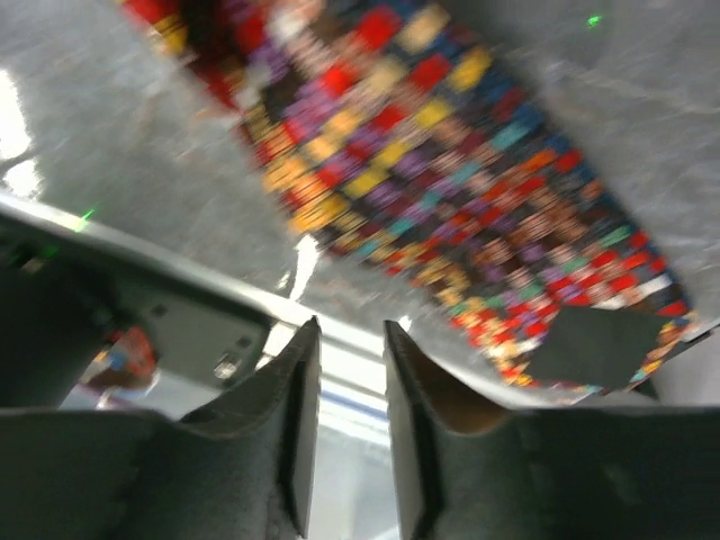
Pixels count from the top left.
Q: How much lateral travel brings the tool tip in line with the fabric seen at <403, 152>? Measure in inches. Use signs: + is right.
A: 0.5
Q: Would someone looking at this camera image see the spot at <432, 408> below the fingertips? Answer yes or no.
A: Yes
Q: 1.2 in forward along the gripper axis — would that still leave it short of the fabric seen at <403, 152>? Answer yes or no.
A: No
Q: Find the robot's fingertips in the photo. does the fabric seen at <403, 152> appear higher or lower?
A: Higher
